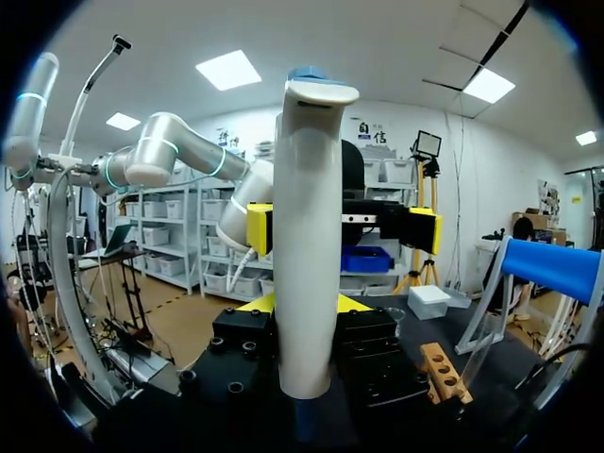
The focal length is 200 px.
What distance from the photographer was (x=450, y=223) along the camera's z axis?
6.853 ft

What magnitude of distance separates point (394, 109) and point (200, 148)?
8.553 feet

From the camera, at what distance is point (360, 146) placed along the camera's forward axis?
2.29 m

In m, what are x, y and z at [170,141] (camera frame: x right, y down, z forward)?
(-0.334, -0.195, 0.379)

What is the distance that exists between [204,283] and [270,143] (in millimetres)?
1839

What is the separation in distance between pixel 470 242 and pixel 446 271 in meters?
0.55

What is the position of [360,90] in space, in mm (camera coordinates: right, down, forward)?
(689, -1630, 2042)

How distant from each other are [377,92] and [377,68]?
47.8cm

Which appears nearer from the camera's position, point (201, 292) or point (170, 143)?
point (170, 143)

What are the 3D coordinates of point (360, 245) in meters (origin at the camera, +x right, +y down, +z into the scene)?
(0.654, 0.308, 2.339)

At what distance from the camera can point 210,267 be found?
95.66 inches

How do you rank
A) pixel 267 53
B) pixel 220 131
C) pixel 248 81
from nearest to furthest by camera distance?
pixel 267 53
pixel 248 81
pixel 220 131

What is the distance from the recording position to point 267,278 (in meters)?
2.10

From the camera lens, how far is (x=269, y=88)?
2092 mm

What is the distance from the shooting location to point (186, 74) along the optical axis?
1.53 meters

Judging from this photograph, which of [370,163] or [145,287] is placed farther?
[145,287]

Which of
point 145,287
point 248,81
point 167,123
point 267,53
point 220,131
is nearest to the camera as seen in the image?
point 167,123

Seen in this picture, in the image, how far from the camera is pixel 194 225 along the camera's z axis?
2.51 metres

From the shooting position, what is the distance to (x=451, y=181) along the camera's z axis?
2077mm

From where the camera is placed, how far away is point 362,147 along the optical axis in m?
2.28

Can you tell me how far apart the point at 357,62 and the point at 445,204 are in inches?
78.37

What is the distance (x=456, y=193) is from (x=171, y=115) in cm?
288.1

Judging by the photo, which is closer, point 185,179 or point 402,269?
point 402,269
